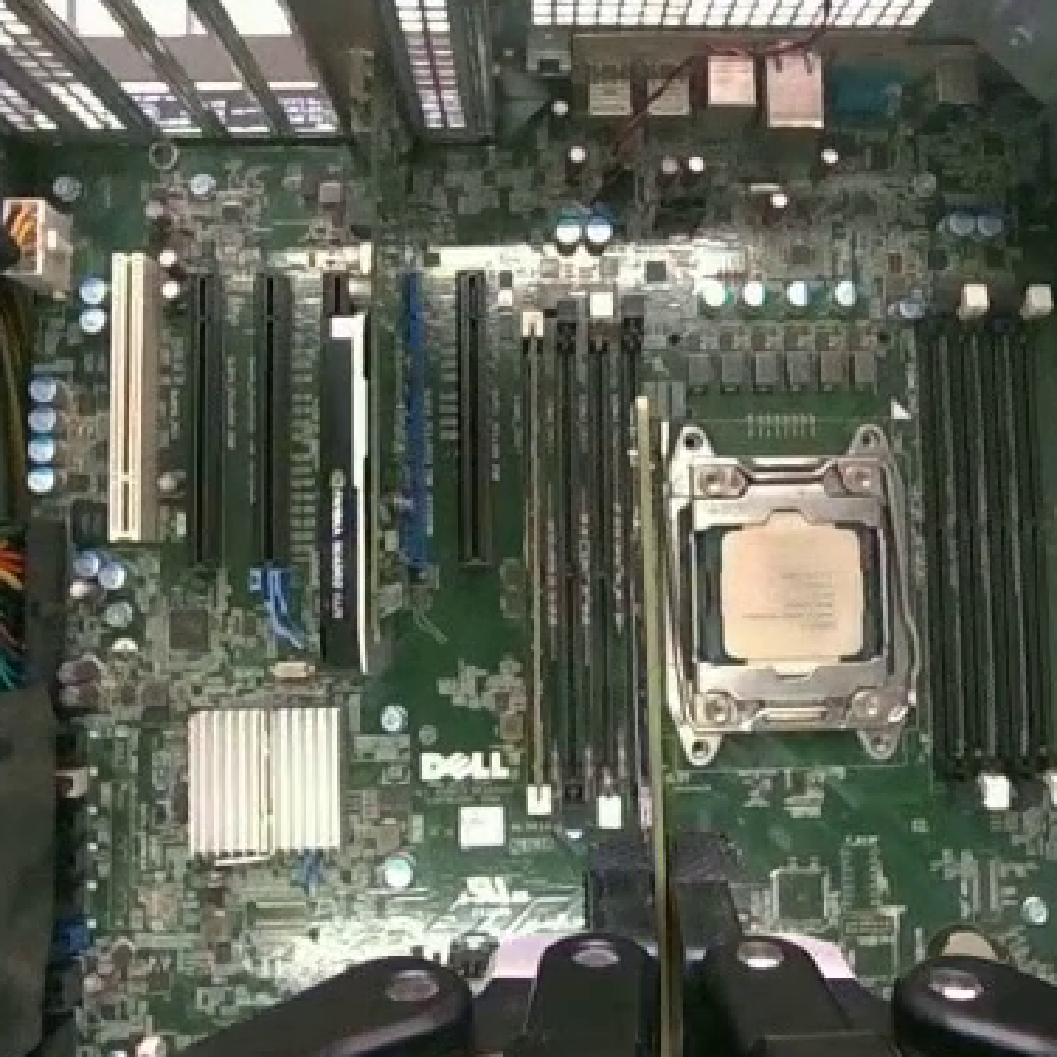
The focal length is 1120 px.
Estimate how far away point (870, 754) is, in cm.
34.3
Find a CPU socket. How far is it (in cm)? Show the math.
Position in the image: (794, 633)
Edge pixels: (792, 459), (792, 729)
Size in pixels = 729 - 459 = 270 px
Physical size ≈ 8.2 cm
Distance from the camera = focal length · physical size / size in pixels = 1120 · 8.2 / 270 = 34.0 cm
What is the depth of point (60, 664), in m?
0.327
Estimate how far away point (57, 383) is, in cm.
33.5
